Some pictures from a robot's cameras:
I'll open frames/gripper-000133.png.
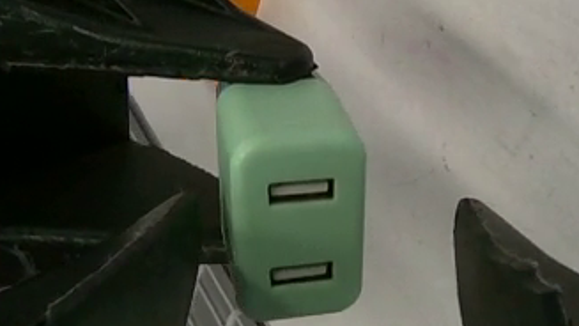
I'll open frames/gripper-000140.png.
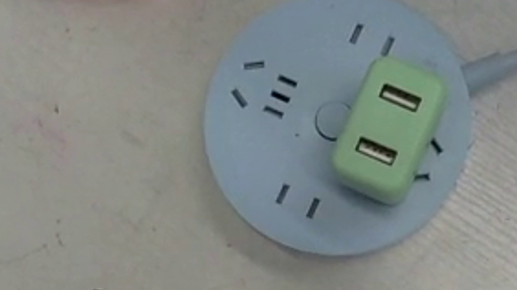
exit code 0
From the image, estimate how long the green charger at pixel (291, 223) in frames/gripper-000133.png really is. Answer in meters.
I'd put the green charger at pixel (291, 223) in frames/gripper-000133.png at 0.05 metres.

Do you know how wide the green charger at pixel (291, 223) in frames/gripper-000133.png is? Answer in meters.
I'd say 0.03 metres.

